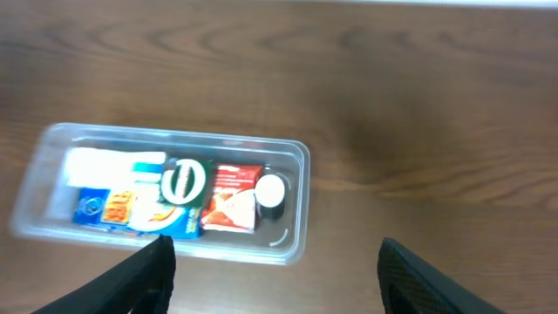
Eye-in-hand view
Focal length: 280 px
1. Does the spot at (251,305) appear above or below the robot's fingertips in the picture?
Below
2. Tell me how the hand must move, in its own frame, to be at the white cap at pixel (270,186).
0.7 centimeters left; 7.7 centimeters down; 17.9 centimeters forward
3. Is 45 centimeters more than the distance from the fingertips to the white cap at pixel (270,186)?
Yes
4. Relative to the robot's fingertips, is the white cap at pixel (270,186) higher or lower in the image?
Higher
